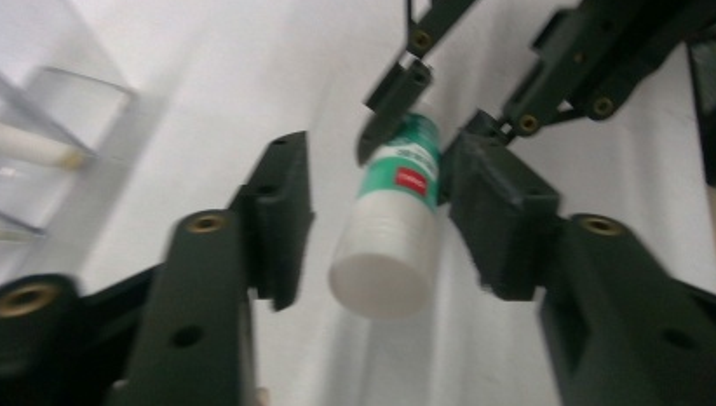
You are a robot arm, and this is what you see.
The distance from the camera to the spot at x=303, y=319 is 15.6 cm.
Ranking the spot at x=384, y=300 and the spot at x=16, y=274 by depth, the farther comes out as the spot at x=16, y=274.
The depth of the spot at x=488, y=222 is 8.8 cm.
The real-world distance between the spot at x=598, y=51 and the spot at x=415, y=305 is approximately 9.6 cm.
